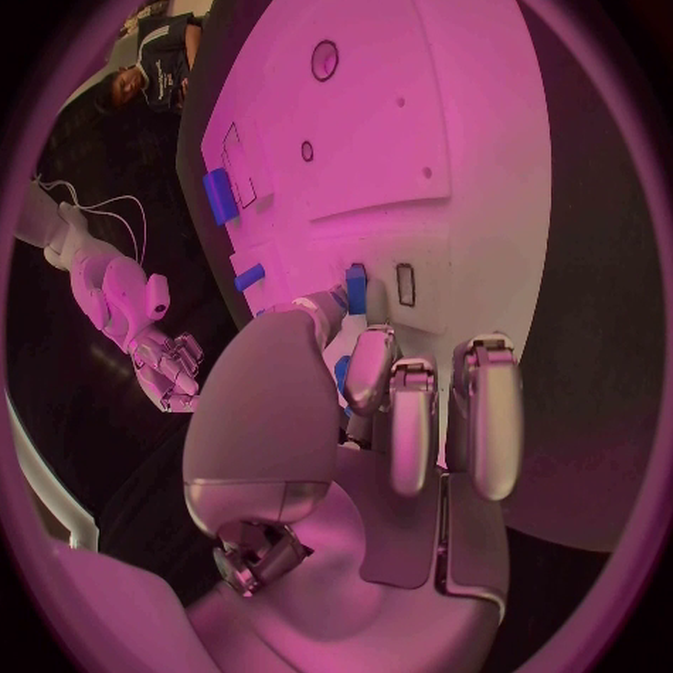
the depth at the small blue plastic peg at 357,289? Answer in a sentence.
It's about 12.7 cm away.
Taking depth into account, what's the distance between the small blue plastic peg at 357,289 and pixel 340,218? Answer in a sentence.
I get 4.4 cm.
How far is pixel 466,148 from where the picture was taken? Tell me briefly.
Estimated at 6.0 cm.
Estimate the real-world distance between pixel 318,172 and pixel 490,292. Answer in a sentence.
I'd say 12.3 cm.
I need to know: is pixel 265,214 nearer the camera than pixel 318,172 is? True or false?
False.
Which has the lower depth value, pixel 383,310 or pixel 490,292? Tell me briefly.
Pixel 490,292, it seems.
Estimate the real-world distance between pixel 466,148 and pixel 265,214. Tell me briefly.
18.8 cm
